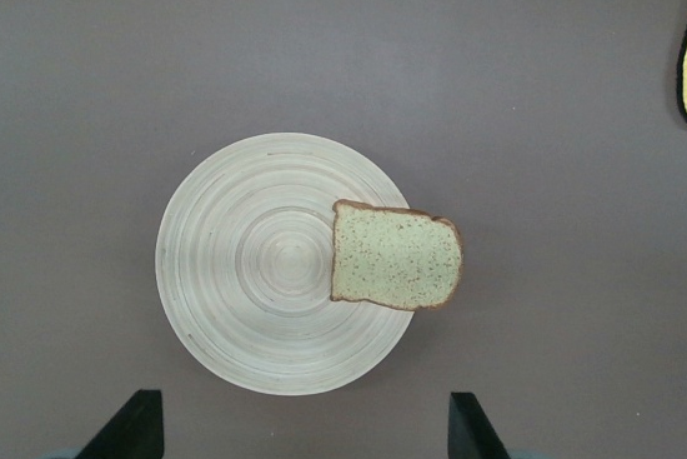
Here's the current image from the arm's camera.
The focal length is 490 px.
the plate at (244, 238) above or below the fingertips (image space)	above
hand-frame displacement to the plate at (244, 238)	10.0 cm to the left, 0.4 cm up and 39.9 cm forward
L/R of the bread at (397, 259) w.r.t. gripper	right
